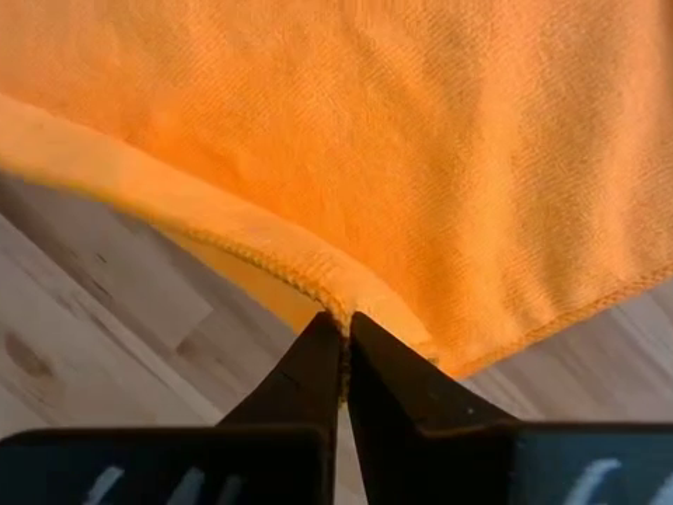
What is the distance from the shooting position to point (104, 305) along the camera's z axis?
0.219 metres

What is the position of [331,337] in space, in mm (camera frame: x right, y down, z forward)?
(-1, 17, 90)

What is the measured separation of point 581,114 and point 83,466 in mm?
174

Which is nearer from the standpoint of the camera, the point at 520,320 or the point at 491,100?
the point at 491,100

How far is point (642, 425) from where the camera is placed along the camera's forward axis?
0.123ft

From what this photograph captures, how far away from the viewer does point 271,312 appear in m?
0.206

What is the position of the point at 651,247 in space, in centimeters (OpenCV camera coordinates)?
(11.1, -0.2, 16.9)

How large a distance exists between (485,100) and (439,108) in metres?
0.016

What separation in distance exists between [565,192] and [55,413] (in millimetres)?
280

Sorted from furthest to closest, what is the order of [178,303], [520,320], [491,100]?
[178,303] > [520,320] > [491,100]

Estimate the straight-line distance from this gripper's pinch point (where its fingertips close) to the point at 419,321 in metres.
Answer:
0.082

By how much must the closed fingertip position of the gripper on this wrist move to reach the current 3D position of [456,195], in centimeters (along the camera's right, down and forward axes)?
(4.2, -4.0, 6.2)

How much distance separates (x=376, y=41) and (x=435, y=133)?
0.127ft

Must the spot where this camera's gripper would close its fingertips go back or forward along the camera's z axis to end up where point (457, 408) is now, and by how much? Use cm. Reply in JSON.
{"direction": "back", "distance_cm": 4.6}

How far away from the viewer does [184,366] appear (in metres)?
0.223

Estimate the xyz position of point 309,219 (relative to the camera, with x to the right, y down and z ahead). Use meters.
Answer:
(-0.011, -0.013, 0.183)

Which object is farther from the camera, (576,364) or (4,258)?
(4,258)

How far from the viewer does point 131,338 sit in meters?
0.223

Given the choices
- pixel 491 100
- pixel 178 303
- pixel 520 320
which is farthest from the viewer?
pixel 178 303

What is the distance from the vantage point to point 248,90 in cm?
17.2

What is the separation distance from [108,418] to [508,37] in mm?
262

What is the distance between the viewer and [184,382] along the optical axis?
8.90 inches

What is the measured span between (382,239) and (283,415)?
0.127m

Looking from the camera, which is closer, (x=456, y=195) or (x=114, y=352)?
(x=456, y=195)

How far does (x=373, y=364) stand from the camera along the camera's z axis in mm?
78

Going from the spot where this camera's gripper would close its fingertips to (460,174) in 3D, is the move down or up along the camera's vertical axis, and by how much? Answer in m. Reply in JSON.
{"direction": "up", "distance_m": 0.047}

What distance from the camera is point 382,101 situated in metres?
0.168
